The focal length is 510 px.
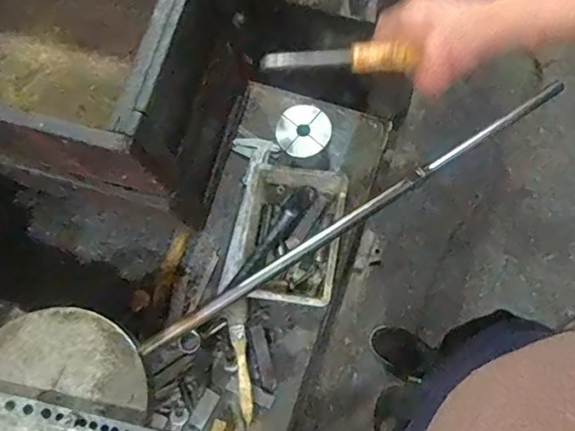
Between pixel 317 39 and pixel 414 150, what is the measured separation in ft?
2.385

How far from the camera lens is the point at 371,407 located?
132.3cm

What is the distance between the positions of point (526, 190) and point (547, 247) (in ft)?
0.583

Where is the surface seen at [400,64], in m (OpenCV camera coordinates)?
(0.095, -0.127, 0.424)

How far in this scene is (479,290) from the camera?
1.367 metres

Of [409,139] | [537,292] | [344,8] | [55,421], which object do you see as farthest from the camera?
[409,139]

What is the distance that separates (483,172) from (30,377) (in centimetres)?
128.2

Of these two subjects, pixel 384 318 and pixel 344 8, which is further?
pixel 384 318

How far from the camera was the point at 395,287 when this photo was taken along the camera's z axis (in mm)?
1389

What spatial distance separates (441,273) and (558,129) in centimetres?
56.7

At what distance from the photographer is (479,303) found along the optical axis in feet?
4.445

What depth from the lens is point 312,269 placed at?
668 mm

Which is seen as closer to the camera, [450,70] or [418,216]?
[450,70]

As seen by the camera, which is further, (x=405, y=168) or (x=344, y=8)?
(x=405, y=168)

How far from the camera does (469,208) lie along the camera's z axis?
4.738ft

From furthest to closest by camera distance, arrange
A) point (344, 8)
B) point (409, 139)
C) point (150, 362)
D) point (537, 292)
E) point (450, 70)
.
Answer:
point (409, 139), point (537, 292), point (344, 8), point (150, 362), point (450, 70)

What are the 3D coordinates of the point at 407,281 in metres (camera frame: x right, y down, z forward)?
(0.329, 0.182, 1.392)

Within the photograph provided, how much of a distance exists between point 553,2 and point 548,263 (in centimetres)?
115.9

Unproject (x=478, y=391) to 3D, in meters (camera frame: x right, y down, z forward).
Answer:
(0.133, 0.123, 0.349)

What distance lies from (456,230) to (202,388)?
39.00 inches

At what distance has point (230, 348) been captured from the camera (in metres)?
0.655

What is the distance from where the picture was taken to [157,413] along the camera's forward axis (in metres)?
0.626

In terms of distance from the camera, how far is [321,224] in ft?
2.204
